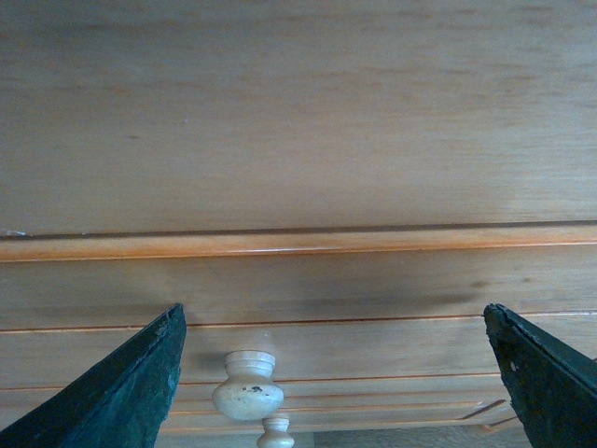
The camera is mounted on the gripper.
[request] How far from the camera would you say the knob at (x=247, y=384) is?
[reply] About 12cm from the camera.
[request] Can you tell me whether the surface at (x=119, y=207) or the surface at (x=152, y=310) is closer to the camera?
[reply] The nearer one is the surface at (x=119, y=207).
[request] Who is nearer to the camera, the surface at (x=461, y=435) or the surface at (x=525, y=197)?
[reply] That's the surface at (x=525, y=197).
[request] What is the depth value of the surface at (x=42, y=255)?
[reply] 8cm, roughly.
[request] How distant is the surface at (x=152, y=310) from the knob at (x=247, y=384)?
[reply] Just about 4cm.
[request] how far apart the surface at (x=525, y=197) and the surface at (x=48, y=271)
[reply] Roughly 10cm.
